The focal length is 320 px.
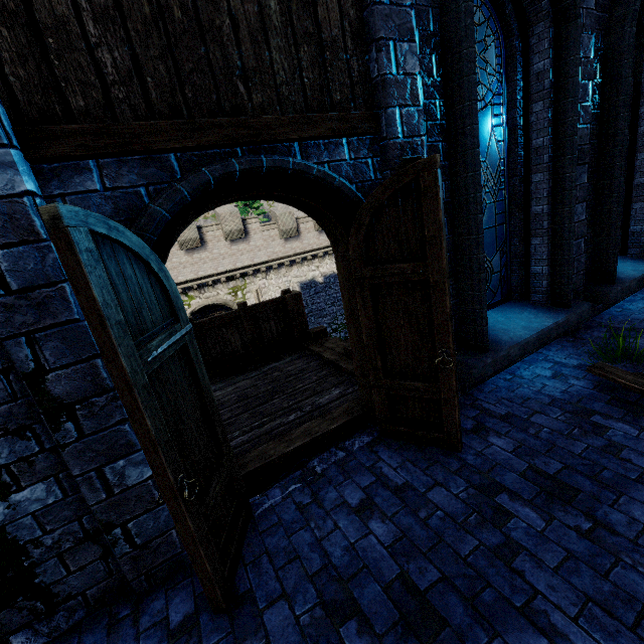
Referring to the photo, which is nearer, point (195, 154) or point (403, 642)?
point (403, 642)

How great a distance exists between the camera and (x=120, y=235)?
179 centimetres

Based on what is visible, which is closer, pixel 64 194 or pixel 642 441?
pixel 64 194

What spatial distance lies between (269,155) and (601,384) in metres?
4.29

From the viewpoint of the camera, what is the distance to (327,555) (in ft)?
7.97

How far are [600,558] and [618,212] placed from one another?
15.3 ft

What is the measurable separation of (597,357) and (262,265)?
21.7 m

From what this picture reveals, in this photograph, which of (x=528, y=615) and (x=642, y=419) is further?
(x=642, y=419)

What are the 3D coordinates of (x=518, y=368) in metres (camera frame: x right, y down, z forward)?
(2.65, 0.63, 4.33)

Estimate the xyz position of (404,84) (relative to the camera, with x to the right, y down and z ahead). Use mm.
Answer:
(705, -2047, 2770)

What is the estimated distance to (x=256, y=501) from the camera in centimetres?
306

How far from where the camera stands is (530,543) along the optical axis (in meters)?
2.23

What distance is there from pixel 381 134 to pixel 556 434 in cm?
327

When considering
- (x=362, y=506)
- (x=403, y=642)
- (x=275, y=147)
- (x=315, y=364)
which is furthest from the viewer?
(x=315, y=364)

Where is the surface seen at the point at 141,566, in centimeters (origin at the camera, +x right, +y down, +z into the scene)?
(-135, 182, 240)

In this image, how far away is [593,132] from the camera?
173 inches

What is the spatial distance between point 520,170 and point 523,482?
3811mm

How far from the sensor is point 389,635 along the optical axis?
75.0 inches

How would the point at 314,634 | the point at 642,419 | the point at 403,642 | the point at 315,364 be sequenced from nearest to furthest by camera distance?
the point at 403,642 < the point at 314,634 < the point at 642,419 < the point at 315,364

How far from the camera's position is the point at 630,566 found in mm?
1998

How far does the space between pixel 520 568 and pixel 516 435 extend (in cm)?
137

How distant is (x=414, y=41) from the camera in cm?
275

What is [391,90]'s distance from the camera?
2.72 metres
